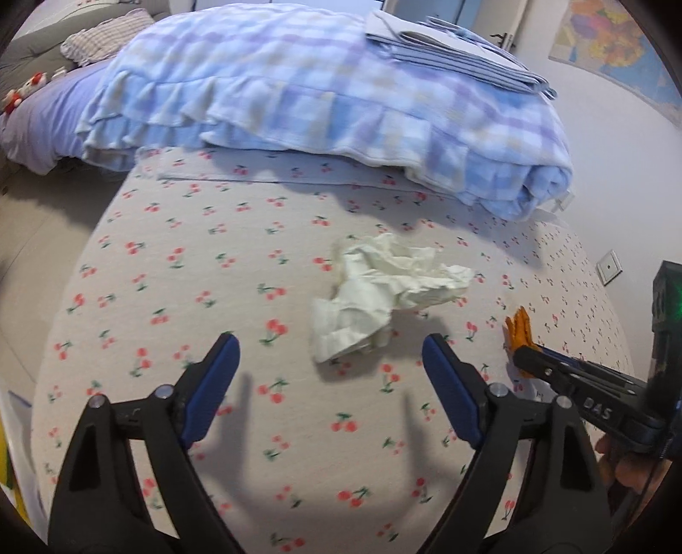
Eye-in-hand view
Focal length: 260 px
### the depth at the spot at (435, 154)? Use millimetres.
Roughly 216 mm.

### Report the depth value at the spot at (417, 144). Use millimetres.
Around 197 mm.

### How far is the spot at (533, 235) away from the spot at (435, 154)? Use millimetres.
The distance is about 250 mm.

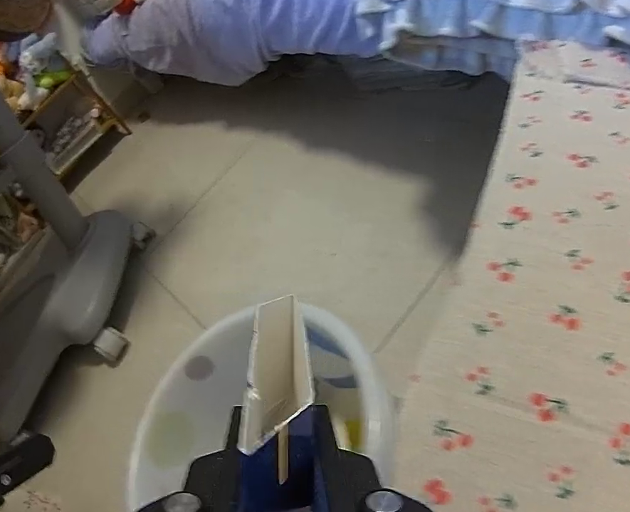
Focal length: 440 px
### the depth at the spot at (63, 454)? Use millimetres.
Roughly 693 mm.

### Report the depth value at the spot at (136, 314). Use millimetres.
Around 840 mm.

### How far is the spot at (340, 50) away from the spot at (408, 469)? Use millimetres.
The distance is about 627 mm.

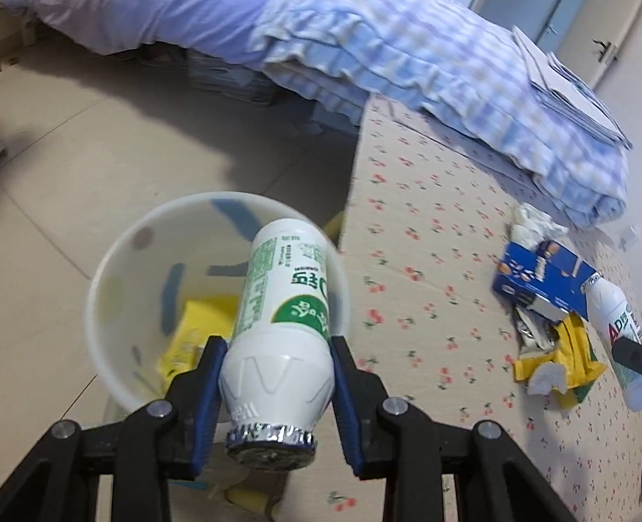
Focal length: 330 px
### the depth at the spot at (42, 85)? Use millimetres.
Roughly 677 mm.

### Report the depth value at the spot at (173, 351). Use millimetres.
Around 286 mm.

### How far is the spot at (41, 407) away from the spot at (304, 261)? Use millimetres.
The distance is about 507 mm.

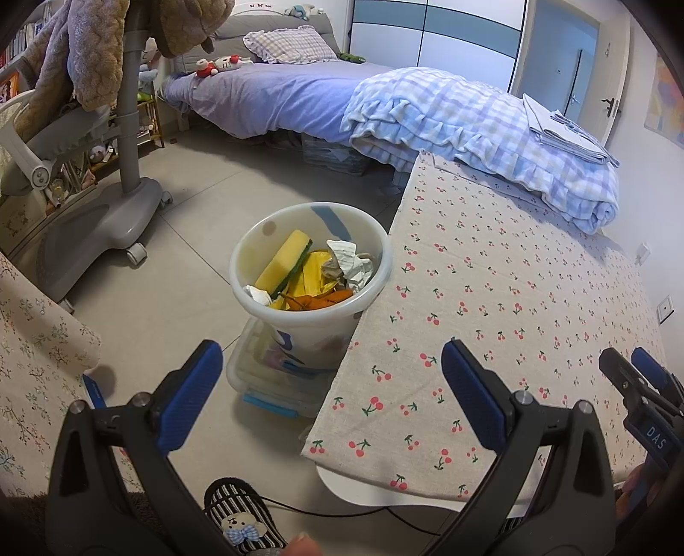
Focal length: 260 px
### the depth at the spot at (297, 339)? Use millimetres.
Roughly 285 mm.

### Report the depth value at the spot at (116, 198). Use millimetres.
Around 678 mm.

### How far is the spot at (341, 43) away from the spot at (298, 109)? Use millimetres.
The distance is about 2208 mm.

